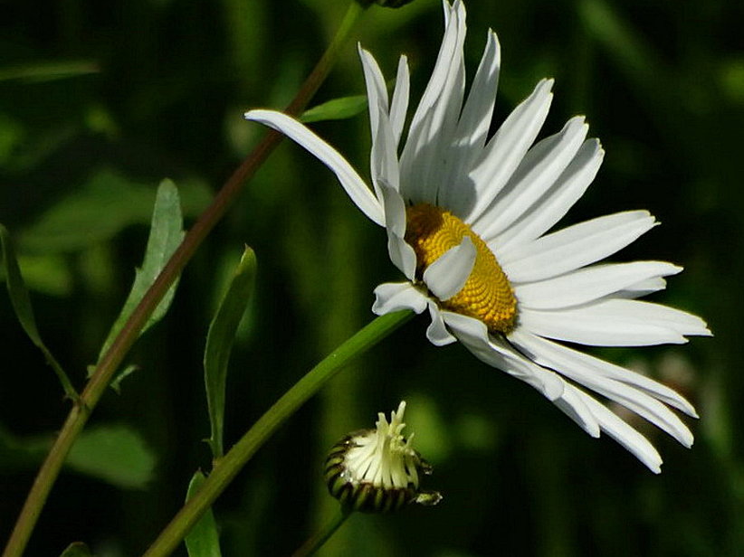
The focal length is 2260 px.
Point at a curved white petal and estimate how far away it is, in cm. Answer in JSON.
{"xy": [472, 130], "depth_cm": 21.1}
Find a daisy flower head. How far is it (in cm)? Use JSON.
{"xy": [510, 240], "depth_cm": 21.4}
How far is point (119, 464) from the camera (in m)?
0.25
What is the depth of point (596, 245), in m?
0.21
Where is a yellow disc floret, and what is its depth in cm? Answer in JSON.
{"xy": [482, 277], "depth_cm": 20.4}
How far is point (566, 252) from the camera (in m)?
0.21
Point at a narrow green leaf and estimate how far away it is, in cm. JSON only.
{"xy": [224, 344], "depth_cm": 19.0}
